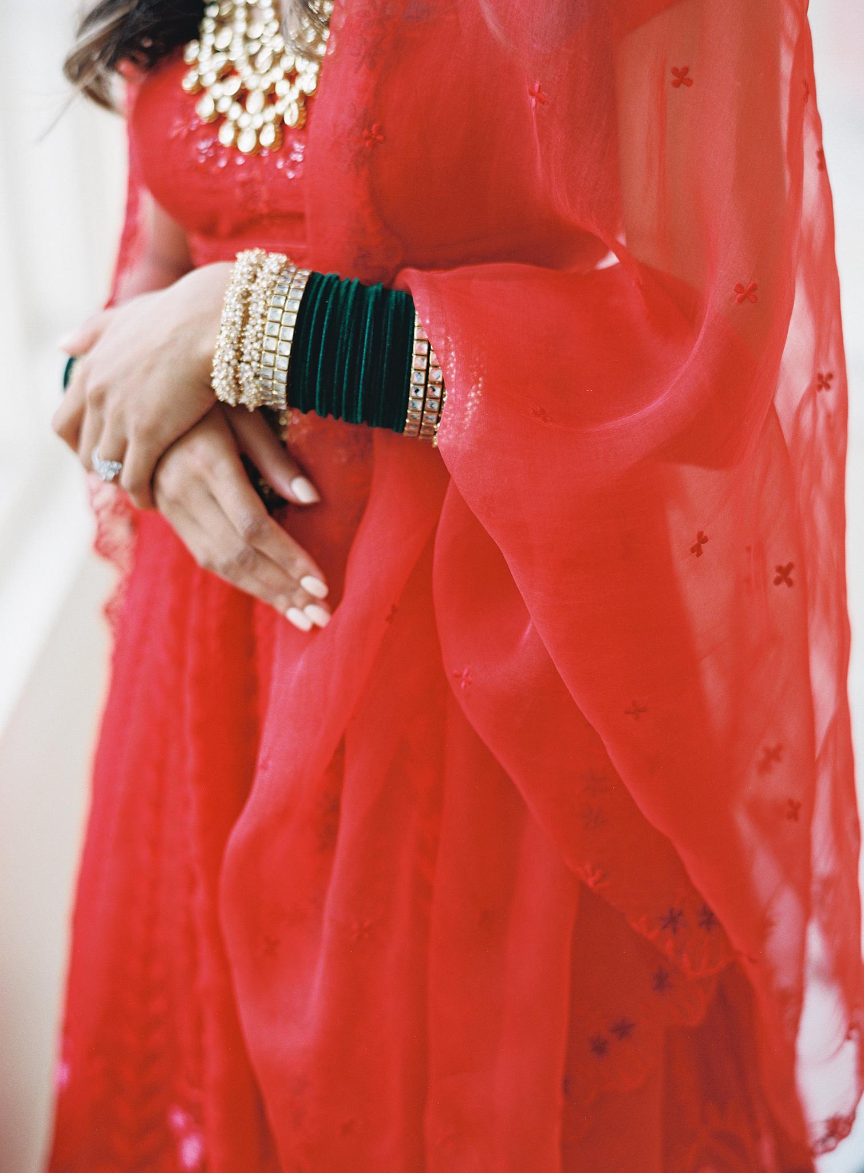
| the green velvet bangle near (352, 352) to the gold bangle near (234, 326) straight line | 59 millimetres |
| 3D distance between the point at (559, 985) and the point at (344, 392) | 284 millimetres |
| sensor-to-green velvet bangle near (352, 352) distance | 485 millimetres |
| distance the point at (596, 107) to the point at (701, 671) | 232 millimetres |
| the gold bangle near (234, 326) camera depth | 500 millimetres |
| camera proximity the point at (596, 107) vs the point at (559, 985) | the point at (596, 107) |
